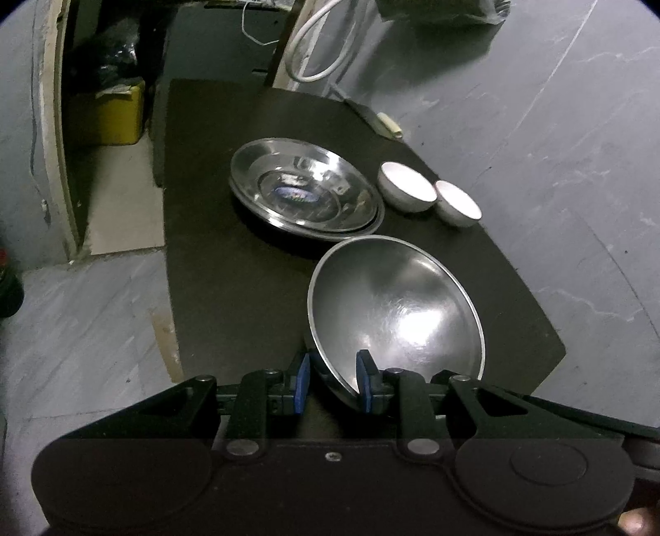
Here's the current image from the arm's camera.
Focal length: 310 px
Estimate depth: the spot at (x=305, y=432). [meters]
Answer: About 0.184 m.
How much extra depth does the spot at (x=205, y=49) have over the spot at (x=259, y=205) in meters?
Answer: About 0.600 m.
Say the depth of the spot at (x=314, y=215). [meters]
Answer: About 0.316 m.
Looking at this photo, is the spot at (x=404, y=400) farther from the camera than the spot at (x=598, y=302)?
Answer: Nope.
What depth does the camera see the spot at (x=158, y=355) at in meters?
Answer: About 0.873 m.
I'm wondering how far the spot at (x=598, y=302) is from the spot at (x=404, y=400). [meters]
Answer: About 0.470 m.
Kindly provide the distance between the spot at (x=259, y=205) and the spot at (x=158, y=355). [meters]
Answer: About 0.856 m.
